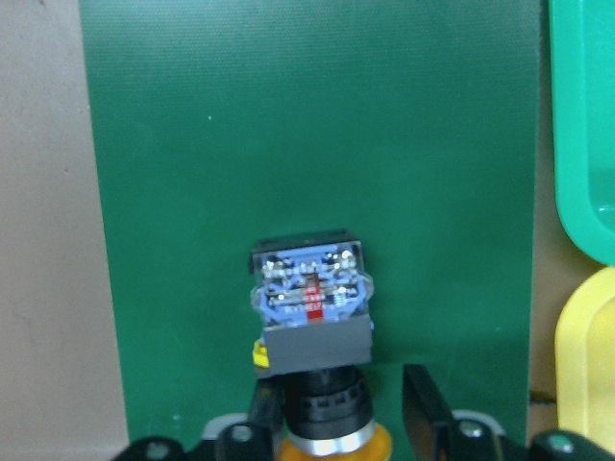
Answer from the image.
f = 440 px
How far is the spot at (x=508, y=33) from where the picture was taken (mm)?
142
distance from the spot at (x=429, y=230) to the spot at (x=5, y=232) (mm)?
210
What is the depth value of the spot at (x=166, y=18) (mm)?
141
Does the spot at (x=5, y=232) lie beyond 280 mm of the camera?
nope
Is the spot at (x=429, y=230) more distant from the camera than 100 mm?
yep
